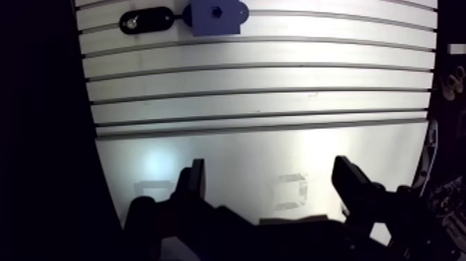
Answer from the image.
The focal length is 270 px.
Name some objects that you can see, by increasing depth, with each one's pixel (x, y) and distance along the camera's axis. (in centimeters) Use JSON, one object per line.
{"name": "blue block", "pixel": [209, 17], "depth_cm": 38.4}
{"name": "black oval plate", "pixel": [158, 19], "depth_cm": 43.5}

